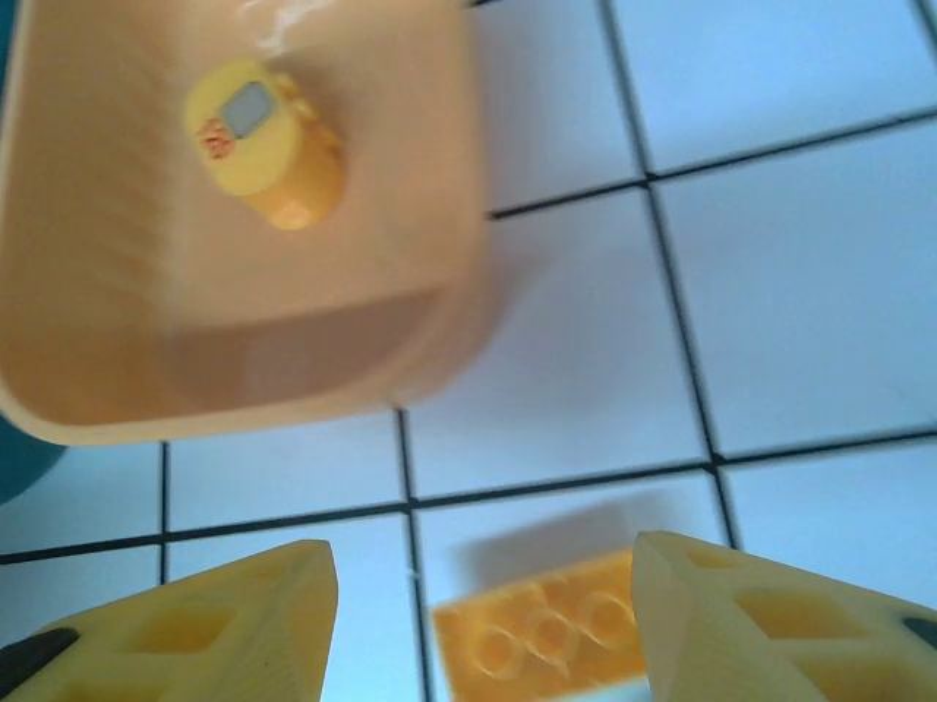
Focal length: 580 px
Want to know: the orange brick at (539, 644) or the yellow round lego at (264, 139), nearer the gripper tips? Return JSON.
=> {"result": "orange brick"}
